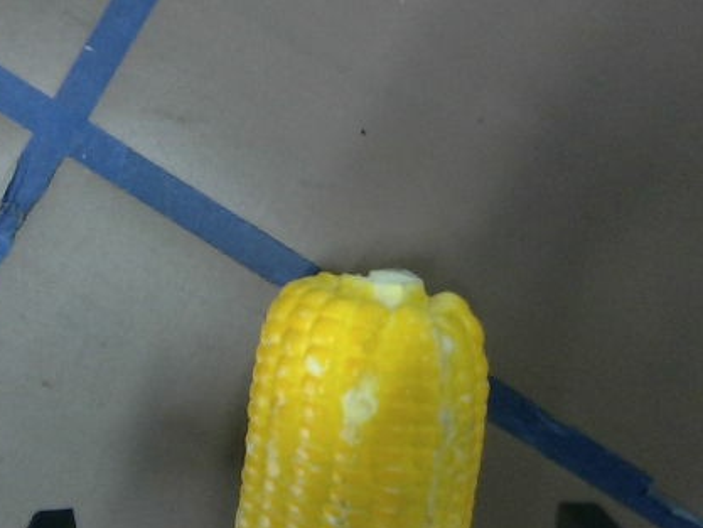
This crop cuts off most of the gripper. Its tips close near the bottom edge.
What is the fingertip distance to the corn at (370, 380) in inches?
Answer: 1.3 inches.
